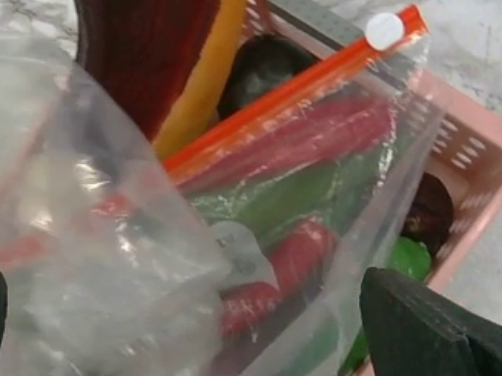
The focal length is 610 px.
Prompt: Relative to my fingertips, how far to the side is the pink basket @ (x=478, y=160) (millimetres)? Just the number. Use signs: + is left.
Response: -138

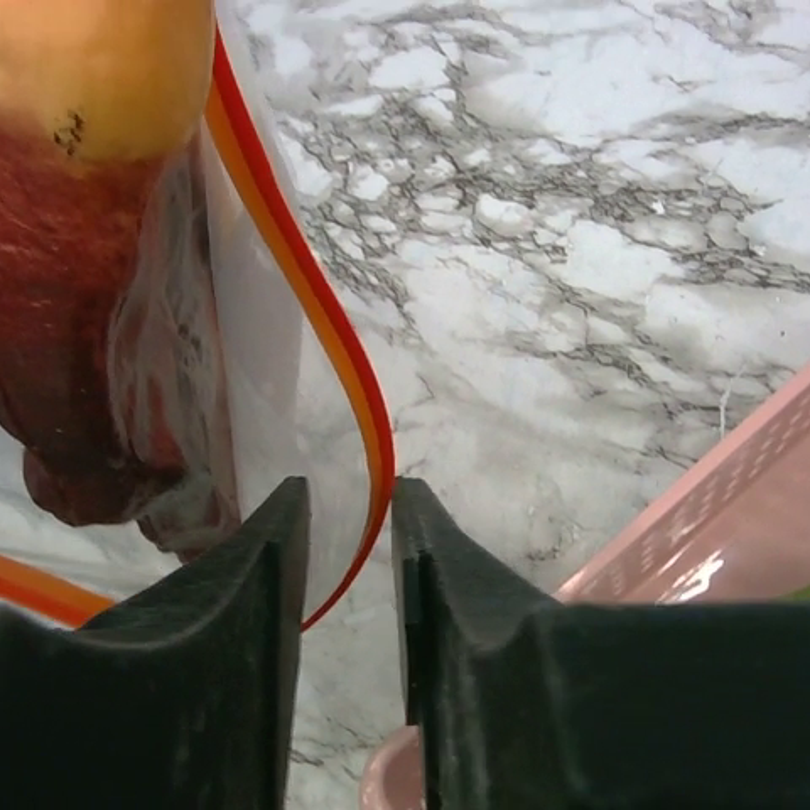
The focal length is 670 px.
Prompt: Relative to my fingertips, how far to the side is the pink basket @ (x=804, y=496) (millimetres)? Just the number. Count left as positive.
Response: -188

